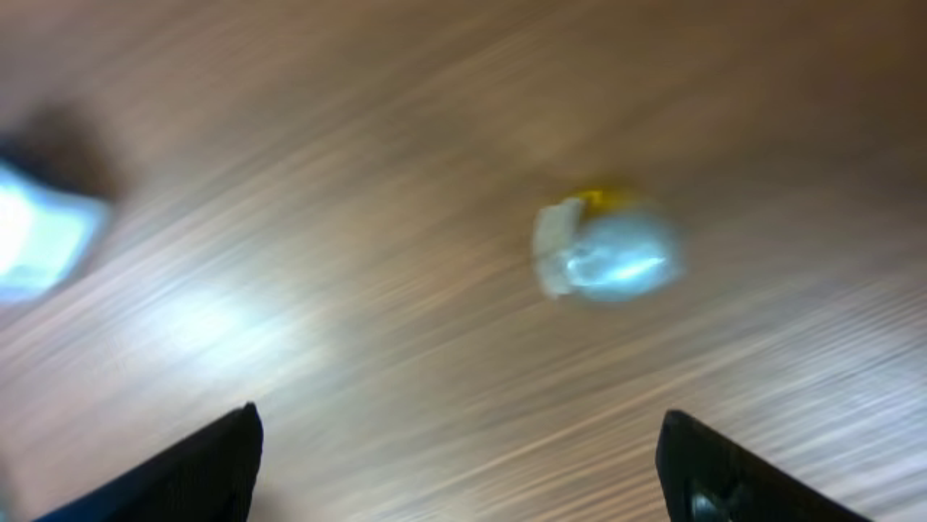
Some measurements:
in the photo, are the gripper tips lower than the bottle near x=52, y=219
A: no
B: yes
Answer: B
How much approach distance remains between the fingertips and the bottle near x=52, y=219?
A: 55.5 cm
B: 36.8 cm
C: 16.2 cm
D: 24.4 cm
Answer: D
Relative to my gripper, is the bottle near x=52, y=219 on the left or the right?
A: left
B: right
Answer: A
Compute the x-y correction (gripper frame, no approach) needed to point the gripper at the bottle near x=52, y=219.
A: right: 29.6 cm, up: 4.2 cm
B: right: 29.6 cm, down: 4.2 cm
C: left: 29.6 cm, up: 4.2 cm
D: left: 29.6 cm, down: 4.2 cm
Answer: D
